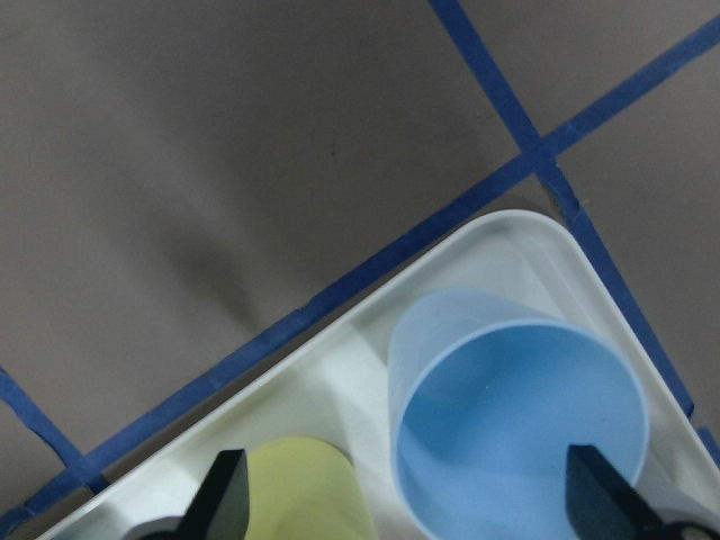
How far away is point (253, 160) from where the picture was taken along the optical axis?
0.683ft

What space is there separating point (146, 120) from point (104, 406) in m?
0.12

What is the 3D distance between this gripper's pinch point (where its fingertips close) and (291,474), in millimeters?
55

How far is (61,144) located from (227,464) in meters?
0.14

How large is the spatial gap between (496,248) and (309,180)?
0.08 metres

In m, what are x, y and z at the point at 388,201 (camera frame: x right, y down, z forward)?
(0.011, -0.029, 0.217)

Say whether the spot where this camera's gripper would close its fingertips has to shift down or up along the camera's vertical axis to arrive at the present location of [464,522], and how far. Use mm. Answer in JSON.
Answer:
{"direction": "down", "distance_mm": 22}

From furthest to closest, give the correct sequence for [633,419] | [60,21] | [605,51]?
1. [605,51]
2. [60,21]
3. [633,419]

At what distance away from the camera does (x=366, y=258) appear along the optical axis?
0.22 meters

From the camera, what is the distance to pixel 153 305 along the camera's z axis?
216 mm

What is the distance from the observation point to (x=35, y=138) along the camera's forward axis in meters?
0.20

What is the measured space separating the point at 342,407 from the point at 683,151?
18.6 centimetres

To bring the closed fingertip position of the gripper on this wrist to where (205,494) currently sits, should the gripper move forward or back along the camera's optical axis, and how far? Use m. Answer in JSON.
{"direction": "back", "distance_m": 0.039}

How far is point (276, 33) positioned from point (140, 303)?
0.396ft

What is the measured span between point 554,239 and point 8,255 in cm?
22.1

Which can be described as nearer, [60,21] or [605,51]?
[60,21]

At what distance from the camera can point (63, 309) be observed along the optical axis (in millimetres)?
213

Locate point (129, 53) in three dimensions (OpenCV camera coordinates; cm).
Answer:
(-8.8, -8.2, 19.6)

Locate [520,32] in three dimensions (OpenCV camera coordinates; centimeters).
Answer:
(6.3, -9.6, 20.8)

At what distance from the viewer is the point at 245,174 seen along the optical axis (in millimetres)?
209

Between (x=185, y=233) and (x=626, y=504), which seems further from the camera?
(x=185, y=233)

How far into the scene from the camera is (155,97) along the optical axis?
20.0 centimetres

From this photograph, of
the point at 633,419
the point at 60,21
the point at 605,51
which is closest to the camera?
the point at 633,419

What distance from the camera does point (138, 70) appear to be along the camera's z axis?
198 millimetres

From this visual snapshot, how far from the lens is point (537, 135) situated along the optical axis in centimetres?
21.7

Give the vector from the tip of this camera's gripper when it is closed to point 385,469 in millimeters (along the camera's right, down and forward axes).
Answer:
(-2, 33, 80)

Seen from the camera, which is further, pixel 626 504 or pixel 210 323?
pixel 210 323
